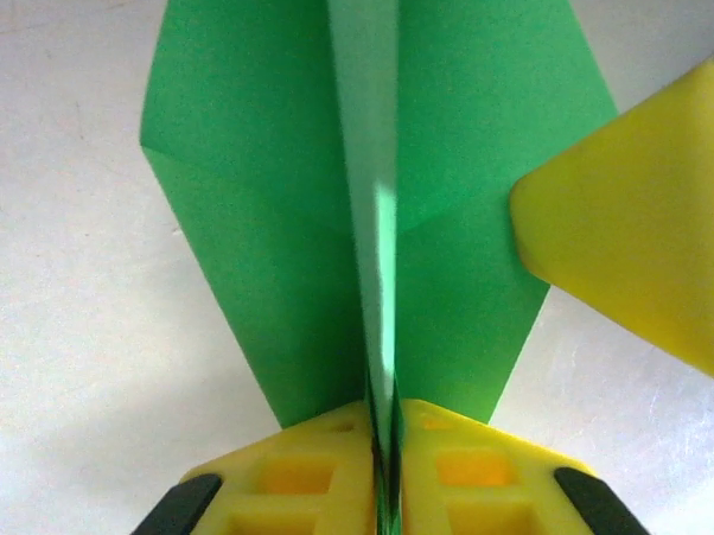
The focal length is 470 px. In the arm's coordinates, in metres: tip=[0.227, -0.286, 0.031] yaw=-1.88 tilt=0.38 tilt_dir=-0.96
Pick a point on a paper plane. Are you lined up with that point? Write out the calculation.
Paper plane: at (273, 203)
Going straight down, the gripper lands at: (377, 400)
Error right in the picture ≈ -0.020 m
Error up in the picture ≈ 0.044 m
Picture right, in the arm's axes = (cos(yaw), sin(yaw)) = (cos(-1.88), sin(-1.88)) = (-0.304, -0.953)
Picture up, in the arm's axes = (-sin(yaw), cos(yaw)) = (0.953, -0.304)
Move = error right × picture right + error up × picture up = -0.020 × (-0.304, -0.953) + 0.044 × (0.953, -0.304) = (0.048, 0.006) m
Goal = tip + move = (0.227, -0.286) + (0.048, 0.006) = (0.275, -0.280) m
Distance to move = √(0.048² + 0.006²) = 0.048 m
Lined up (within 0.02 m)? 0.048 ≥ 0.02, so no
